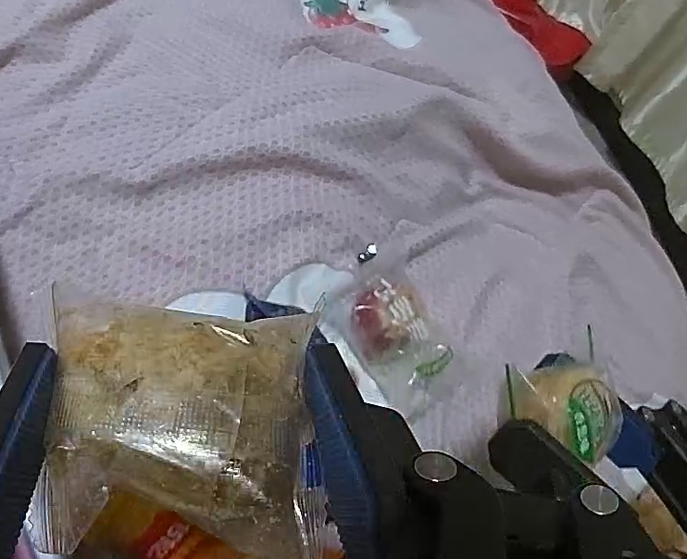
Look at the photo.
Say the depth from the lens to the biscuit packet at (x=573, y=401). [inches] 6.3 in
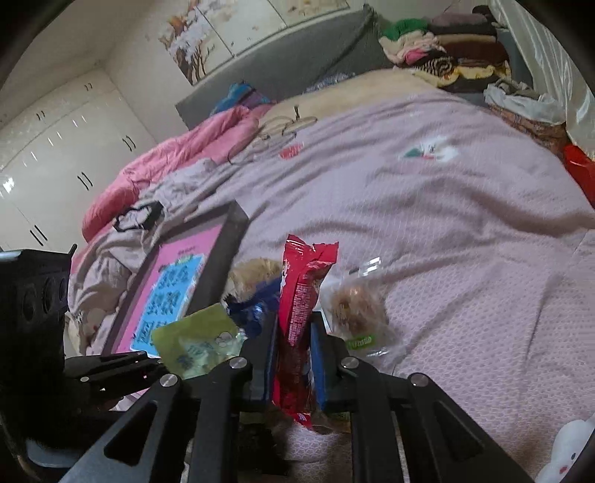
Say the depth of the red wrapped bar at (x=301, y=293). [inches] 4.2 in
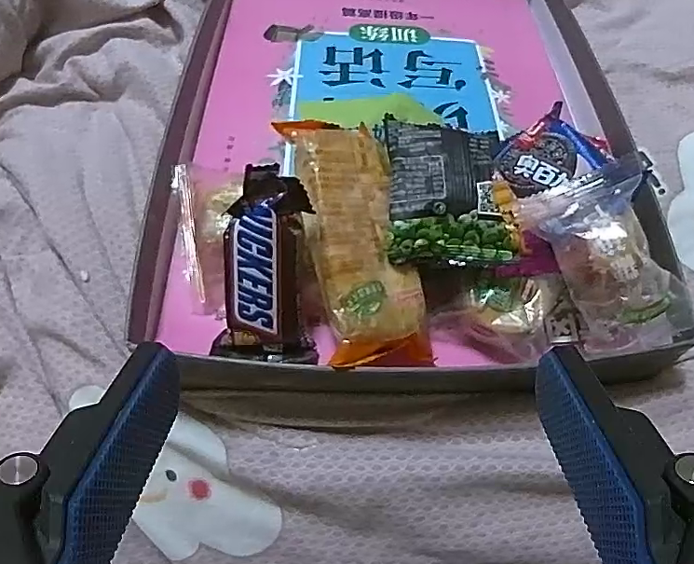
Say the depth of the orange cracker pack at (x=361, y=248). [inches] 8.2 in
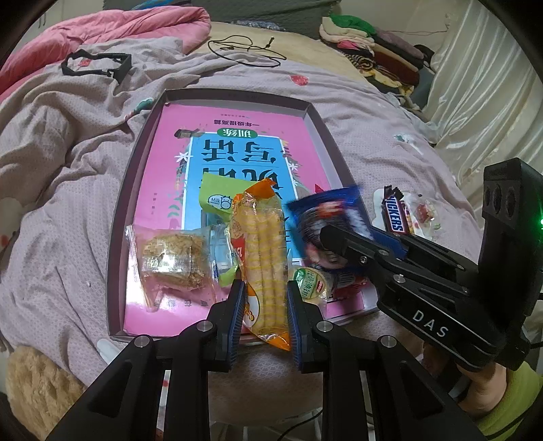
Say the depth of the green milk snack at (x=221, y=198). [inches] 6.4 in
